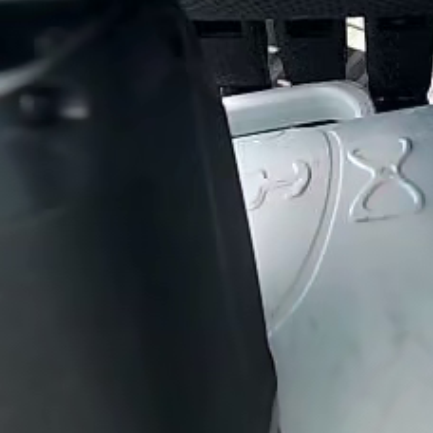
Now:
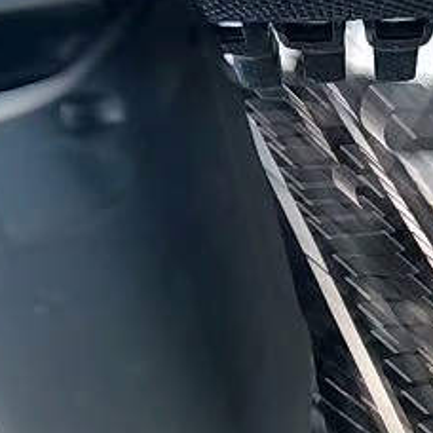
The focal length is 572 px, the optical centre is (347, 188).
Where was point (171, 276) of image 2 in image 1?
on the gripper
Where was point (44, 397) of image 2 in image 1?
on the gripper
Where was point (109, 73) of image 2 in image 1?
on the gripper
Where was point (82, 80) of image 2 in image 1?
on the gripper
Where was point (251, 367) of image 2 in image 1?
on the gripper
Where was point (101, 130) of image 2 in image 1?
on the gripper
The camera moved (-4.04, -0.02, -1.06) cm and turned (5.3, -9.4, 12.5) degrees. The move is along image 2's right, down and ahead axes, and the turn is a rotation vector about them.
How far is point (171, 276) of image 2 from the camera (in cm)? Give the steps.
Match in image 1: it moves with the camera, so can't triangulate
Depth ≈ 5.1 cm
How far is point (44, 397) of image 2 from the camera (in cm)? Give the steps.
Match in image 1: it moves with the camera, so can't triangulate
Depth ≈ 5.1 cm
